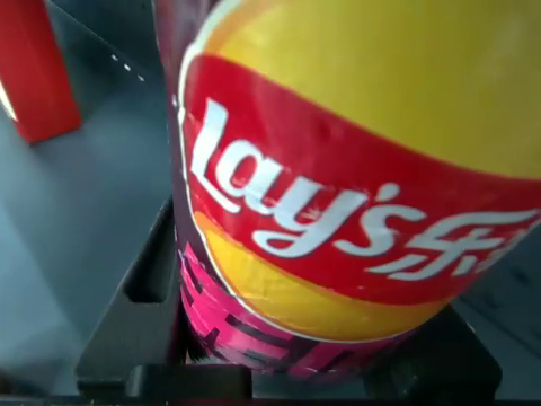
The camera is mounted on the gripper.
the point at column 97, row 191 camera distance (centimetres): 33.6
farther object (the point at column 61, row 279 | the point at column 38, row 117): point at column 38, row 117
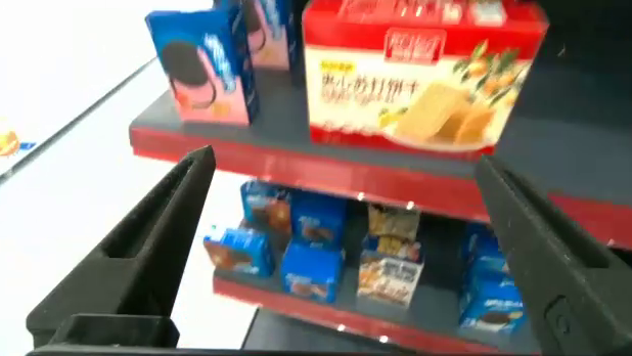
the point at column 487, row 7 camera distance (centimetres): 29.1
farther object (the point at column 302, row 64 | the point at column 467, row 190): point at column 302, row 64
